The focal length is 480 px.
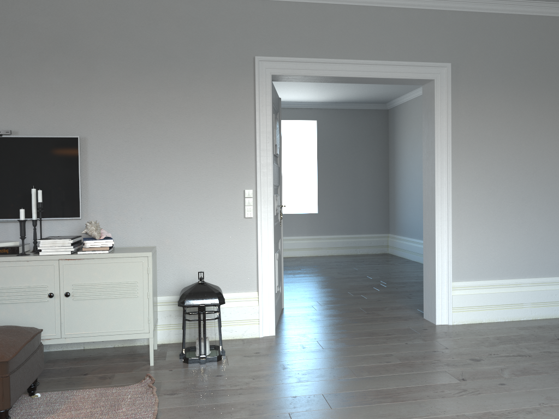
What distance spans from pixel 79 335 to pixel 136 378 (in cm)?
49

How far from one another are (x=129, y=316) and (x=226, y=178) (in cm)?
126

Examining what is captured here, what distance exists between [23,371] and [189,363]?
1083 mm

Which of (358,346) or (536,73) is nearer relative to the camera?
(358,346)

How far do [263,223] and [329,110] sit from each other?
5342 mm

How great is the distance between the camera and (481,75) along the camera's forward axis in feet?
13.6

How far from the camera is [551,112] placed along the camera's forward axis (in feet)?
14.0

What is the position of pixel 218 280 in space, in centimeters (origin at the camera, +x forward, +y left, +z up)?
(379, 48, -58)

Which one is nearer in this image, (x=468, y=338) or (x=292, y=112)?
(x=468, y=338)

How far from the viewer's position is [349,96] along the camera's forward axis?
8.13m

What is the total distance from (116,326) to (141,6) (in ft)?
7.66

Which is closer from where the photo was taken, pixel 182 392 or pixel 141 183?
pixel 182 392

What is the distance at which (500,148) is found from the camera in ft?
13.7

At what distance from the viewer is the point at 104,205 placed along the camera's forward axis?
3.63 metres

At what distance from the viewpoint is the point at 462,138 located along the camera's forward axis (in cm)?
412

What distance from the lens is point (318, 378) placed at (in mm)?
2955

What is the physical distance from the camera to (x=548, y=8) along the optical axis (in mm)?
4187

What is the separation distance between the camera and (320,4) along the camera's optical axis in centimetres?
388

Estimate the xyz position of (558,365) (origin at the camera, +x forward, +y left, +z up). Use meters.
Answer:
(3.12, -1.79, -1.02)

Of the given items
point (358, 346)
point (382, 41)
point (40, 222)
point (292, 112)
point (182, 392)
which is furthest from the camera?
point (292, 112)

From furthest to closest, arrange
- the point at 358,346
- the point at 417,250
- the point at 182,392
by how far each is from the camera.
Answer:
the point at 417,250
the point at 358,346
the point at 182,392

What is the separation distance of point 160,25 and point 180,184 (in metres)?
1.21

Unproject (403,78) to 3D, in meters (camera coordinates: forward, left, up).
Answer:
(4.00, -1.03, 1.06)
